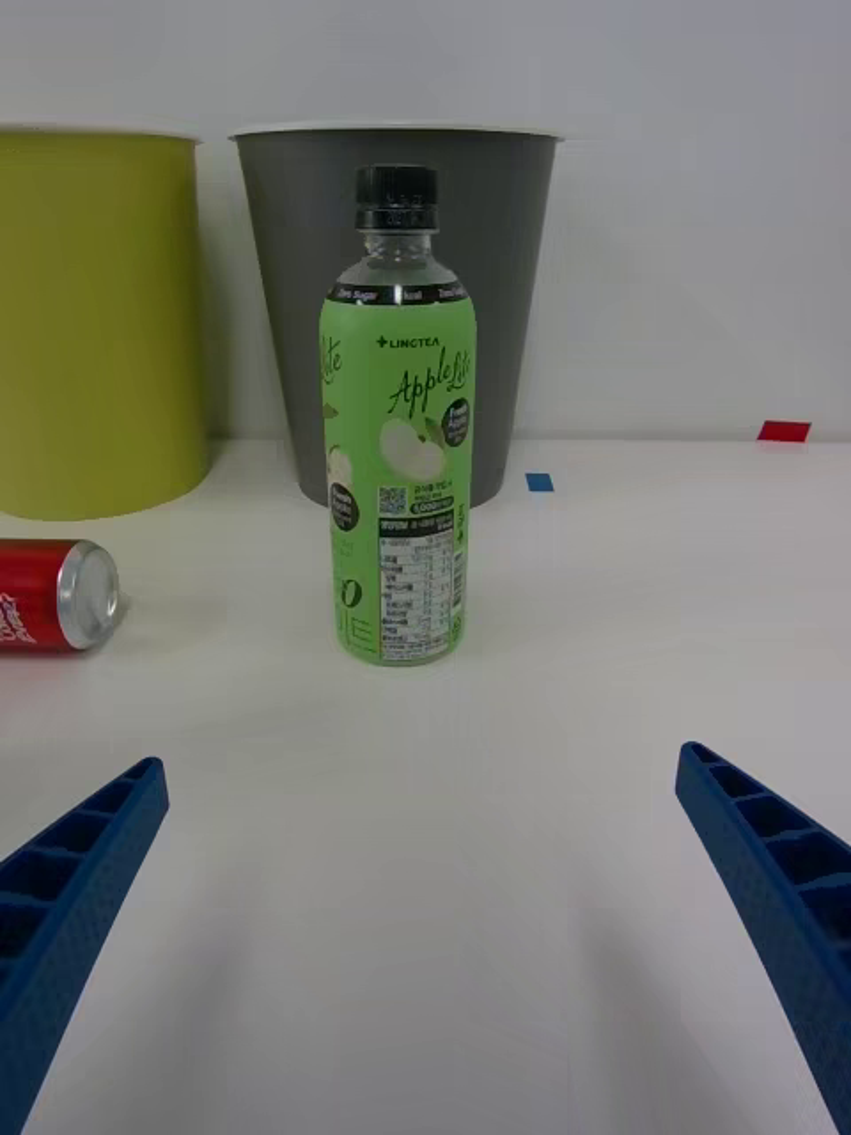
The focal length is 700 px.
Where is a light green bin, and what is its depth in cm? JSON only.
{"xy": [93, 318], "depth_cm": 41.2}
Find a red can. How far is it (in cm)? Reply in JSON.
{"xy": [55, 594], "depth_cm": 31.3}
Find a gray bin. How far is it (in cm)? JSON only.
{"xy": [493, 266], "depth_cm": 40.7}
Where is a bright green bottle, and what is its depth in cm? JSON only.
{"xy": [398, 477], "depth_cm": 28.0}
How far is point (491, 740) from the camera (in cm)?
29.0
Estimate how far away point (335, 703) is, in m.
0.31
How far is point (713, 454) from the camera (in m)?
0.60
